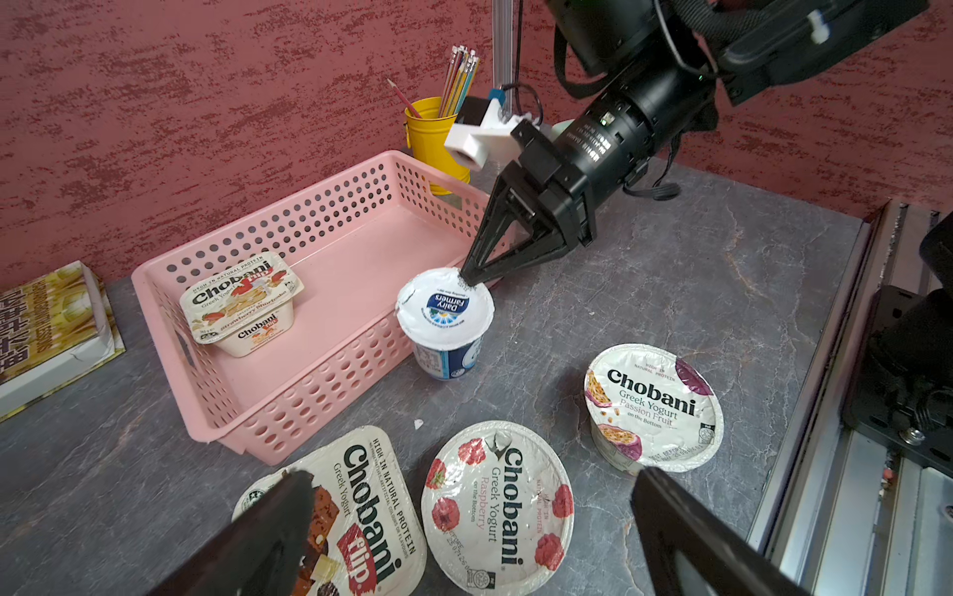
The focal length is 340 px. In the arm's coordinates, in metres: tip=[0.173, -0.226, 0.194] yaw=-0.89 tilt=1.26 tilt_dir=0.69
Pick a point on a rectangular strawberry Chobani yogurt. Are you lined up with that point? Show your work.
Rectangular strawberry Chobani yogurt: pixel (236, 307)
Going straight down, the gripper lands at: (485, 569)
Offset right in the picture ≈ -0.259 m
Offset up in the picture ≈ 0.214 m
Picture right, in the arm's axes = (cos(yaw), sin(yaw)) = (cos(-0.89), sin(-0.89)) = (0.629, -0.777)
Picture up, in the arm's axes = (-sin(yaw), cos(yaw)) = (0.777, 0.629)
Move = offset right × picture right + offset up × picture up = -0.259 × (0.629, -0.777) + 0.214 × (0.777, 0.629) = (0.003, 0.336) m
Goal = tip + move = (0.173, -0.226) + (0.003, 0.336) = (0.176, 0.110) m
Length of the move = √(0.003² + 0.336²) = 0.336 m
Lined up (within 0.02 m)? 0.336 ≥ 0.02, so no
